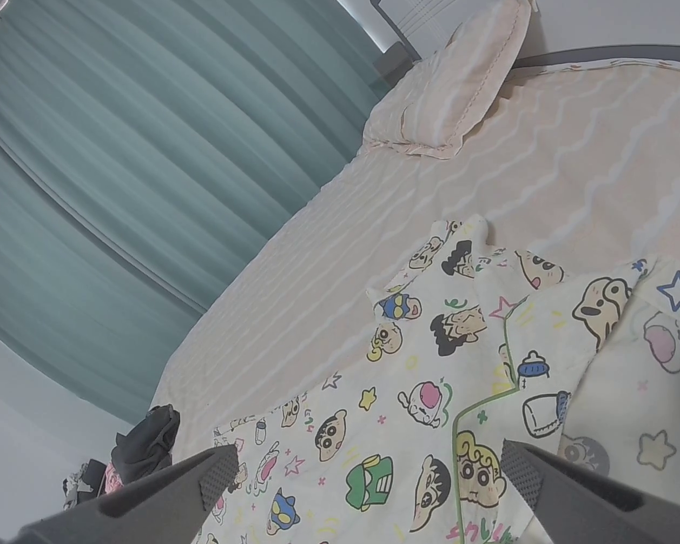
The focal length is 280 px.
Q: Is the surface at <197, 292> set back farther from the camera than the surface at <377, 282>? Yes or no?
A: yes
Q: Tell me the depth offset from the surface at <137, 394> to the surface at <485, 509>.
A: -1.66 meters
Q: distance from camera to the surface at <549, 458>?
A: 0.05 meters
